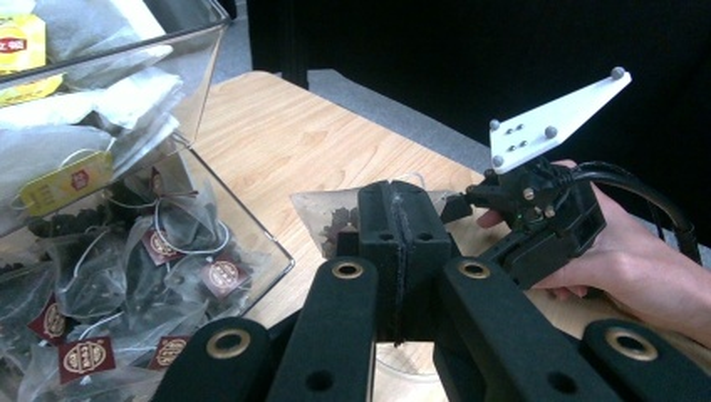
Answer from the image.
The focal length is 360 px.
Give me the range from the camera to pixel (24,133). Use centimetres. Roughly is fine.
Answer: roughly 11 cm
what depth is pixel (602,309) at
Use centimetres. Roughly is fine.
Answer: roughly 29 cm
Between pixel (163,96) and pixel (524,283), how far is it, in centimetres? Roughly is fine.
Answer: roughly 24 cm
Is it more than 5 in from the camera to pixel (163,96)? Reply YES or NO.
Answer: YES
